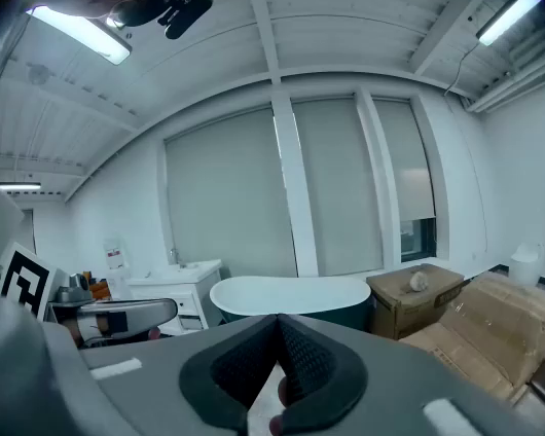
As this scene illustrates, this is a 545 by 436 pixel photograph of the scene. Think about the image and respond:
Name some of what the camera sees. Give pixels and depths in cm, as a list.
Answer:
- bathtub (288, 299): 143.6 cm

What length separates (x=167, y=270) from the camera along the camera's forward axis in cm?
155.1

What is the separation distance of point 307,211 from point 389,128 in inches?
61.63

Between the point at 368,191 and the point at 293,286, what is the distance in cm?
134.5

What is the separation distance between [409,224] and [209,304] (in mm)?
2521

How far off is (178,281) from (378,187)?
2.254 meters

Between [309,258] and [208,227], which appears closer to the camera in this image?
[309,258]

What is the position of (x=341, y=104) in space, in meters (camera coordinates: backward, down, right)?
(-1.643, -1.447, 0.846)

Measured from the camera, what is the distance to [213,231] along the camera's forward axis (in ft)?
5.977

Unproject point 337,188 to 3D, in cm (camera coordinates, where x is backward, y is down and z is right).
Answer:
(-164.2, -33.6, 72.1)

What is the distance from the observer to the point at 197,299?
1175 millimetres

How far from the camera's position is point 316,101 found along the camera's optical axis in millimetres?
1685

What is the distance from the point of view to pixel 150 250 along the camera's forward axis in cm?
176.7

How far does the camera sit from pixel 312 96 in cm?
166.2

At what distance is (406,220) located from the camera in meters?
1.534

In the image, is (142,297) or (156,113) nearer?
(142,297)

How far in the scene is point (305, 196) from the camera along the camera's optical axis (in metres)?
1.518
